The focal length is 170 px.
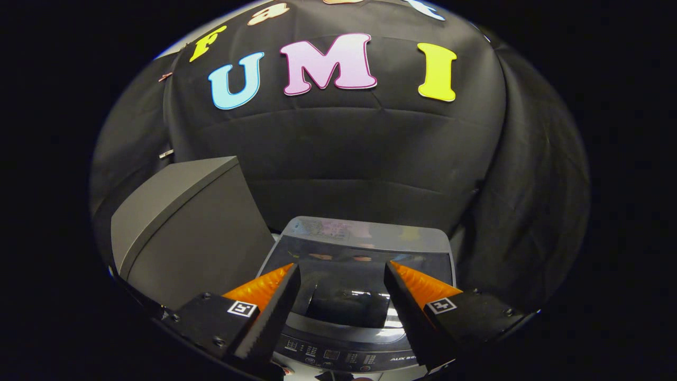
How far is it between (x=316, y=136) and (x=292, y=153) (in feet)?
0.395

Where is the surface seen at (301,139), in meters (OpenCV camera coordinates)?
(-0.151, -0.224, 0.577)

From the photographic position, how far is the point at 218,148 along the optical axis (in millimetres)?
624

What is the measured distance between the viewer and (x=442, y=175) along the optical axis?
0.579 metres

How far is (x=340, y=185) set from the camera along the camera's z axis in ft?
2.193

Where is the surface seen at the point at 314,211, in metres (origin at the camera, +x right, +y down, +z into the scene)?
(-0.131, 0.094, 0.762)

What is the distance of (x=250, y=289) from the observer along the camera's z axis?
8.4 cm

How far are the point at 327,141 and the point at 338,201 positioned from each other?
0.958 feet

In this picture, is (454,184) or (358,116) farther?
(454,184)

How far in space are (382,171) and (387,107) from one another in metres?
0.268

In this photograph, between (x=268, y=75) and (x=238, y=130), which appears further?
(x=238, y=130)

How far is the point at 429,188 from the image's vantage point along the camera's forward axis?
2.033 ft

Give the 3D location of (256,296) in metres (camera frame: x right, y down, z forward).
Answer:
(-0.056, 0.075, 0.077)

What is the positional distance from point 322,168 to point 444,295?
61.0cm

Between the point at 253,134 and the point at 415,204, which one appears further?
the point at 415,204

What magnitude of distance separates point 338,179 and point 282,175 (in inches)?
9.23

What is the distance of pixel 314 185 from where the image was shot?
684 mm

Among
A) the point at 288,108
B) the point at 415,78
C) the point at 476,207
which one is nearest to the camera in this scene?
the point at 415,78

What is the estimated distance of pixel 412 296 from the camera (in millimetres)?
80

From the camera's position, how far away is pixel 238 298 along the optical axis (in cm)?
6.8

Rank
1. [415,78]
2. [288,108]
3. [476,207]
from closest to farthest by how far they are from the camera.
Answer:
[415,78] < [288,108] < [476,207]

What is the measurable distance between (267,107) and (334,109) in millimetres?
258

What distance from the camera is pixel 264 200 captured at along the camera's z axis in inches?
30.22
